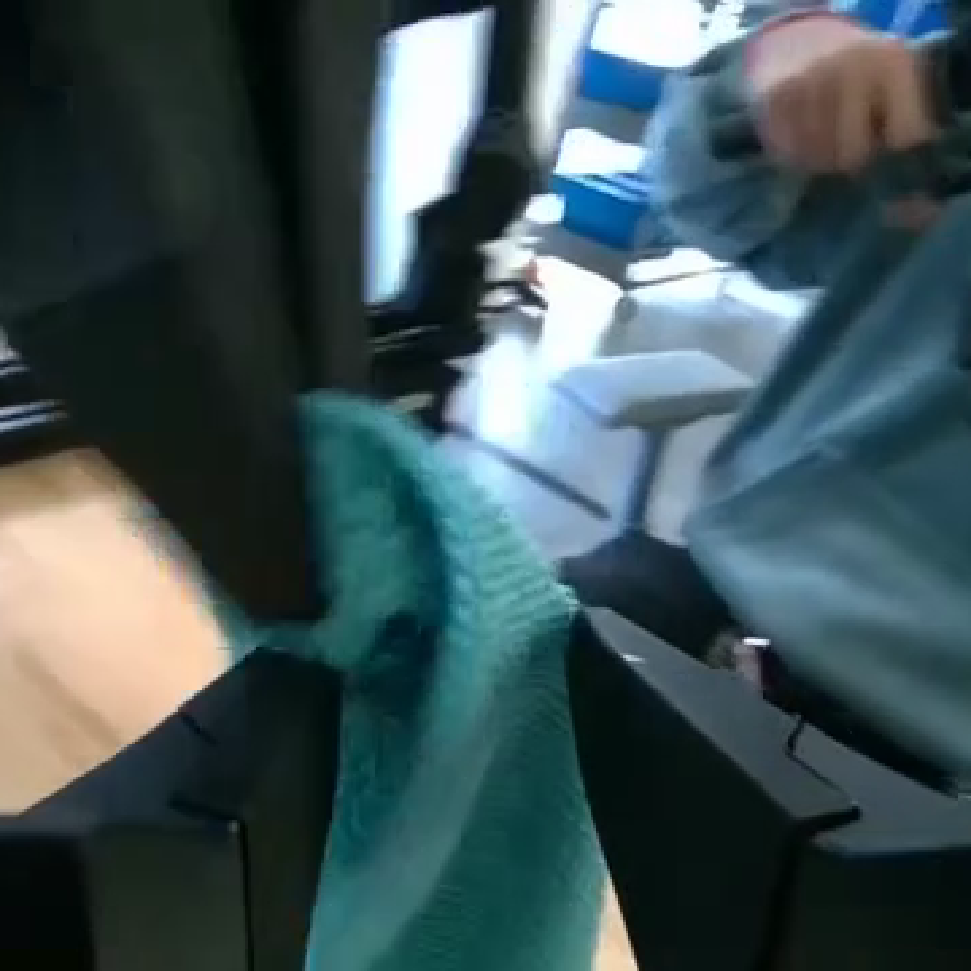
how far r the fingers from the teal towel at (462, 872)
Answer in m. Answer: 0.027 m.
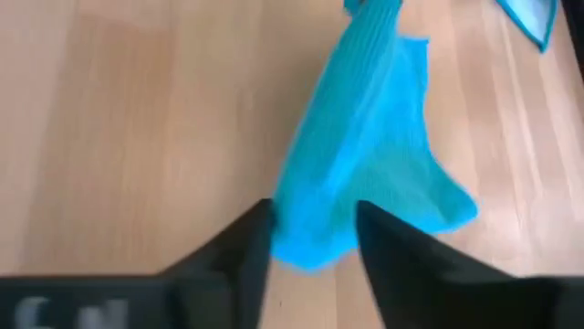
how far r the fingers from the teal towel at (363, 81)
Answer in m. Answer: 0.050 m.
